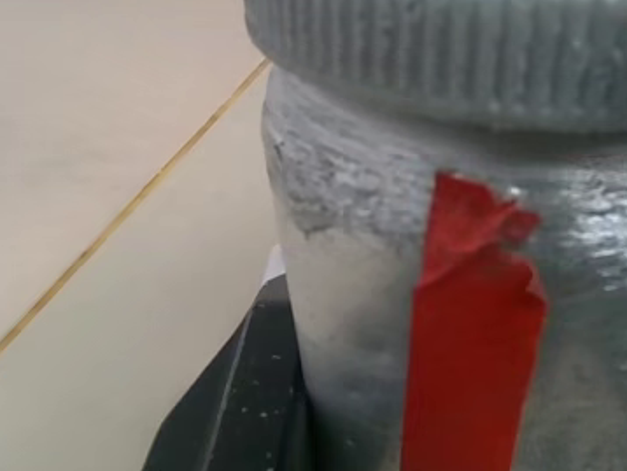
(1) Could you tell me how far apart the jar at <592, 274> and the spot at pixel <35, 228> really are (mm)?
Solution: 322 millimeters.
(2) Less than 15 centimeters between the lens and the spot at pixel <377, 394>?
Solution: Yes.
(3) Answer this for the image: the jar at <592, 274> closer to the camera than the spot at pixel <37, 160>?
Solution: Yes.
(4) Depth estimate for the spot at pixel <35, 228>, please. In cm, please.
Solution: 33.6 centimeters.
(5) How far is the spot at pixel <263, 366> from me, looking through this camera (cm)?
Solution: 6.9 centimeters.
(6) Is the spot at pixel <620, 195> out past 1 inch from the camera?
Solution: Yes.
